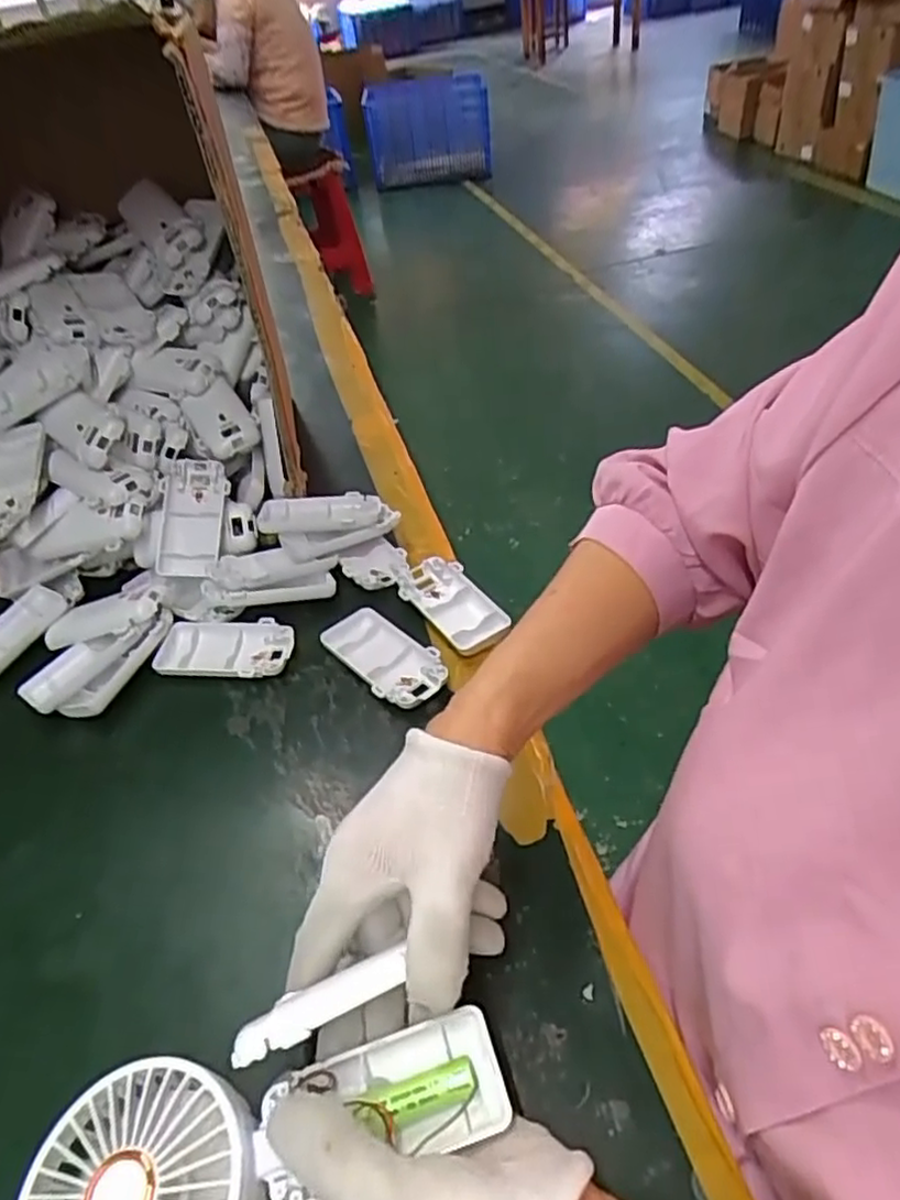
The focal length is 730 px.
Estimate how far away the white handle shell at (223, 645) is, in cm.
52.4
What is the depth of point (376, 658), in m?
0.50
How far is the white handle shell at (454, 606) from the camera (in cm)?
53.8
